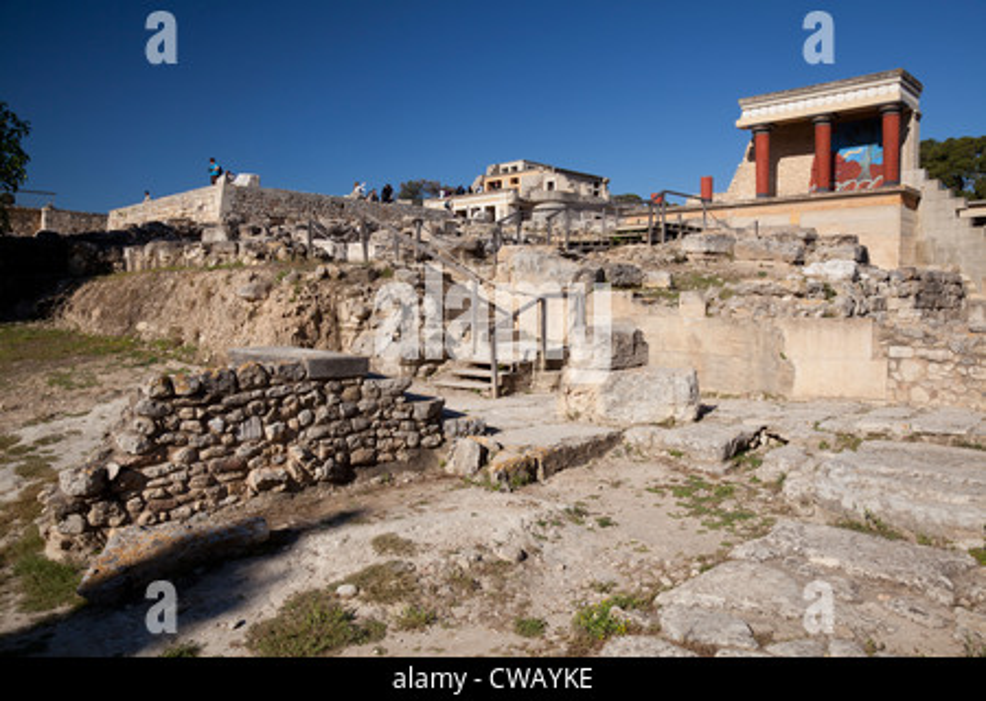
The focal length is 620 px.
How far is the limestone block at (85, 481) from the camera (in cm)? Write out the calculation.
Endpoints: (58, 480), (106, 480)
Actual size ≈ 37.8 cm
Size in pixels = 106 − 58 = 48 px
Depth = focal length × actual size ÷ size in pixels = 620 × 37.8 ÷ 48 = 488.2 cm
